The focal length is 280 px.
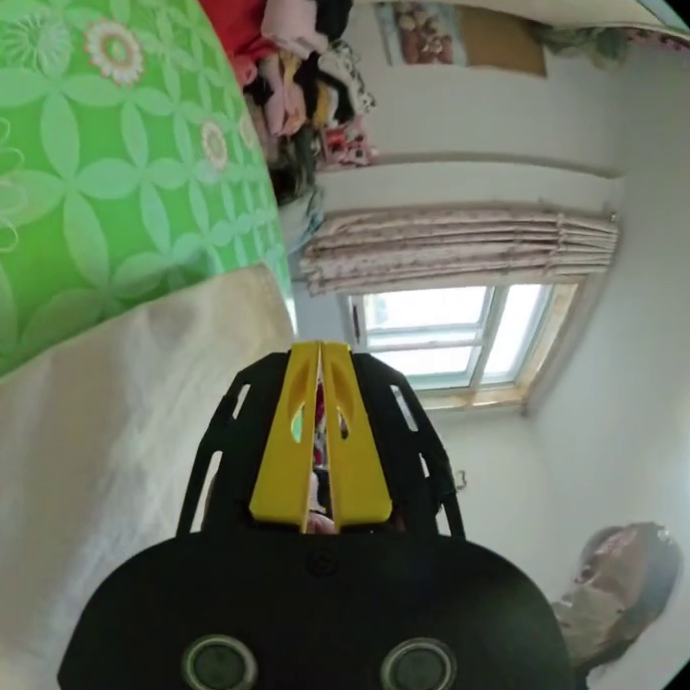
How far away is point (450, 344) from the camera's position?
3.207m

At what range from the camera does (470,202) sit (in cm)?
183.0

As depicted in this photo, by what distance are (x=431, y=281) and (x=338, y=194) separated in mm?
985

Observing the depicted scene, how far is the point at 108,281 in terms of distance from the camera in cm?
14.7

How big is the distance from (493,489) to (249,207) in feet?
12.925

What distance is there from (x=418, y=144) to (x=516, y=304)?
2084mm

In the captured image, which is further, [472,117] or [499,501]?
[499,501]

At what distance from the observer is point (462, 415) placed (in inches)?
149.46

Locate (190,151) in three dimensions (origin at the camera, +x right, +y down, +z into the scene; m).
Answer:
(-0.169, -0.223, 0.243)

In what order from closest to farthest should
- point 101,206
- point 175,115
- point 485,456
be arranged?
point 101,206, point 175,115, point 485,456

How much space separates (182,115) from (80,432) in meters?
0.332

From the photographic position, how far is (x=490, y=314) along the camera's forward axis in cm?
295.6

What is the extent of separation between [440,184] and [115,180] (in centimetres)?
209.9

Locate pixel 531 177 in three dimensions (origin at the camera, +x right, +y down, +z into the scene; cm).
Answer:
(143.3, -123.2, 163.9)

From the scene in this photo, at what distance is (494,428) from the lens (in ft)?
11.834

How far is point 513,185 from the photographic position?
5.590 ft

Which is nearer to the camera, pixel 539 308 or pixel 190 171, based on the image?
pixel 190 171

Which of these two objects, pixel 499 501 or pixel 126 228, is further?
pixel 499 501

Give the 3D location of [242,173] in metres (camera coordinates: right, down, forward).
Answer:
(-0.161, -0.284, 0.391)

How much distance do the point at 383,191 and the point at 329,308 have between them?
1.141 metres

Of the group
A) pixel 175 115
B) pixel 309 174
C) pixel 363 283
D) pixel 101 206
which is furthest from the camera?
pixel 363 283

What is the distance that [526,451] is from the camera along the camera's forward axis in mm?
3313

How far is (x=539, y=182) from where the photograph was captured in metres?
1.654
